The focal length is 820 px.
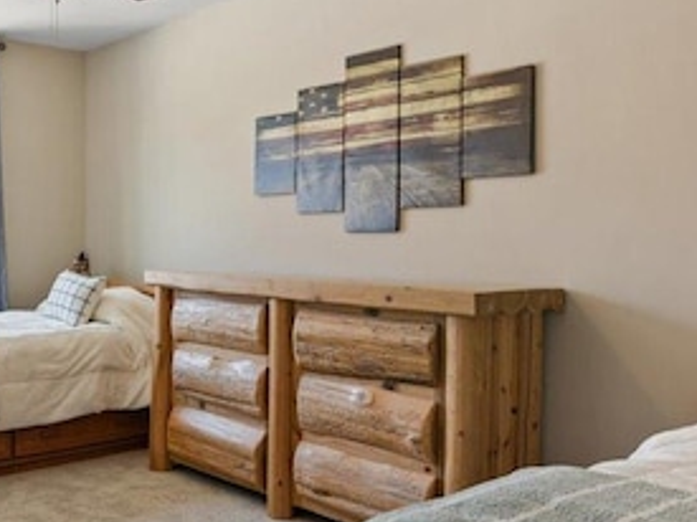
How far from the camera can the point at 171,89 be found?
490 cm

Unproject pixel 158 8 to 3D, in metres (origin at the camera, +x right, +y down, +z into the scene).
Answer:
(-1.10, -1.45, 4.65)

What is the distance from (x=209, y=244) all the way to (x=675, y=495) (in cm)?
323

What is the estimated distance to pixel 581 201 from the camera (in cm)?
319

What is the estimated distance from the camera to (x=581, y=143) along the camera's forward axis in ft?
10.5

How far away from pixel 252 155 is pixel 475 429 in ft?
6.76

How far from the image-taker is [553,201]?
326 cm

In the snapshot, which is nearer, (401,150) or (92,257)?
(401,150)

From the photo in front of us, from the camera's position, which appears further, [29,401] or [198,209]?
[198,209]

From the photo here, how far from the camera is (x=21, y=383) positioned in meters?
3.73

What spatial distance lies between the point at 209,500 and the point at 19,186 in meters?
2.86

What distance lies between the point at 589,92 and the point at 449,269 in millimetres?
846

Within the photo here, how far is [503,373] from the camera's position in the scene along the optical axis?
119 inches

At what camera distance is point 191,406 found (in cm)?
387

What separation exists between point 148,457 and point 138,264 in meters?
1.48

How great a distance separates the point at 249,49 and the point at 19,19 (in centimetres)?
153

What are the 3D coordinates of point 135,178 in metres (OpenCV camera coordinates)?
(-1.38, -0.54, 5.19)

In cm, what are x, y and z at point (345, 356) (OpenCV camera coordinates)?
(-2, 36, 319)

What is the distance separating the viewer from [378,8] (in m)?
3.80

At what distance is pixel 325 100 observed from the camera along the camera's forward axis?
3.98 metres

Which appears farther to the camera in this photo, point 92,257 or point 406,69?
point 92,257

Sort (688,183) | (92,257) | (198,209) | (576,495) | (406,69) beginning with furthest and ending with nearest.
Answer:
(92,257)
(198,209)
(406,69)
(688,183)
(576,495)

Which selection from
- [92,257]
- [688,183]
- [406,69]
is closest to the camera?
[688,183]
